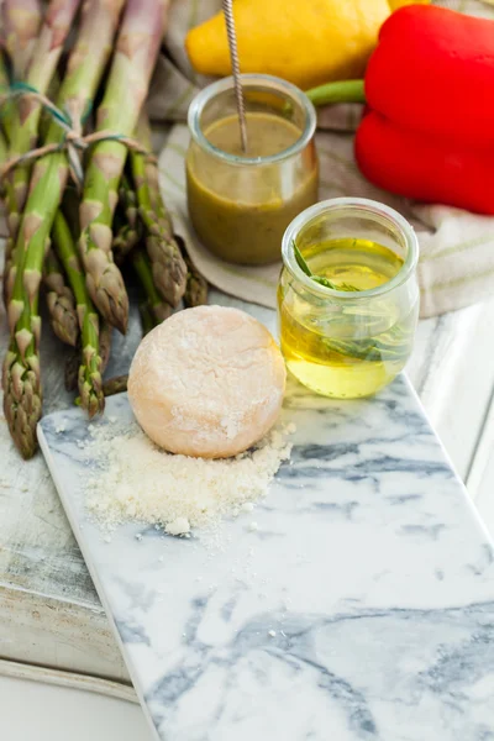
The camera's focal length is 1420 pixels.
Query: Find the true width of the mustard sauce in jar seen at (256, 174). (Unit: centimeters) Just the number.
Result: 6.5
Query: How much jaw opening does the round cheese wheel seen at (208, 382) require (centimeters)? Just the number.
Result: 6.9
Query: What depth would a depth sensor at the camera report for the round cheese wheel seen at (208, 382) (centimeters)? Just the number.
Result: 62.0
Query: Need depth of the green herb sprig in oil seen at (319, 277) from the camera. (Unit: centimeters) Just the number.
Result: 63.7
